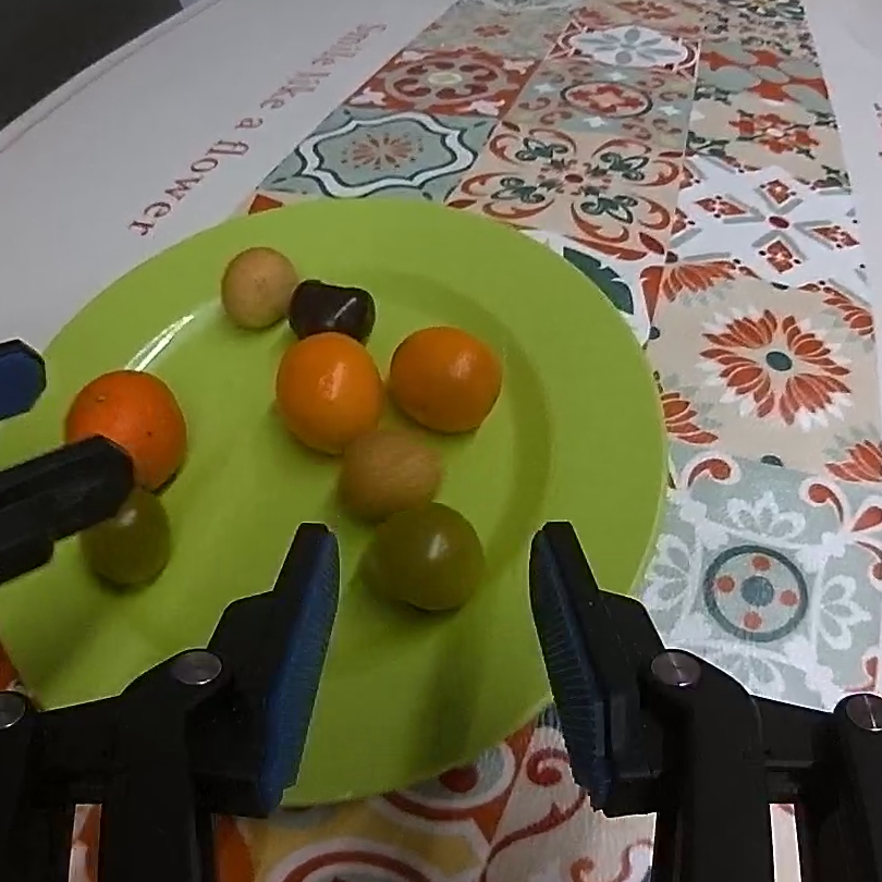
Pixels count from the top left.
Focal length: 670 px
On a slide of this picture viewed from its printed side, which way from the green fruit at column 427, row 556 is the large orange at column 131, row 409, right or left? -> left
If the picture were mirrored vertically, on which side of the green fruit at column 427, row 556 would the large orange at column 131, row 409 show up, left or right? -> left
